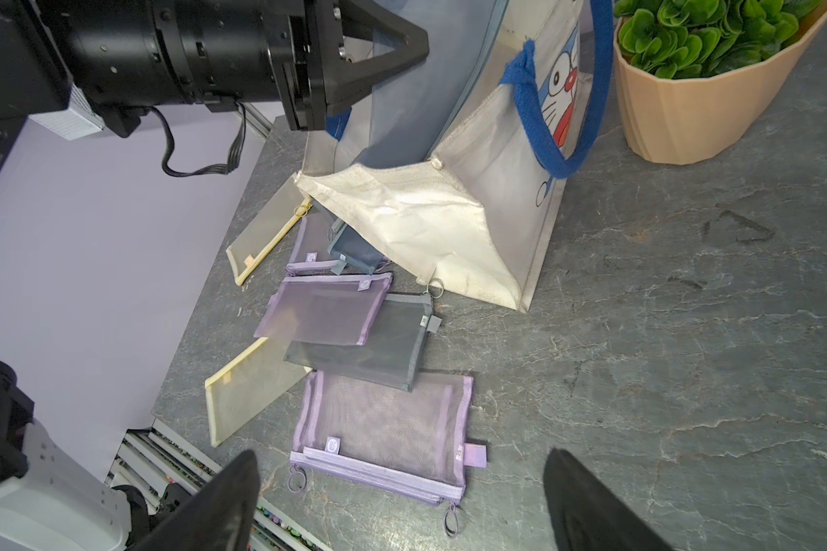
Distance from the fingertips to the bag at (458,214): 20 centimetres.
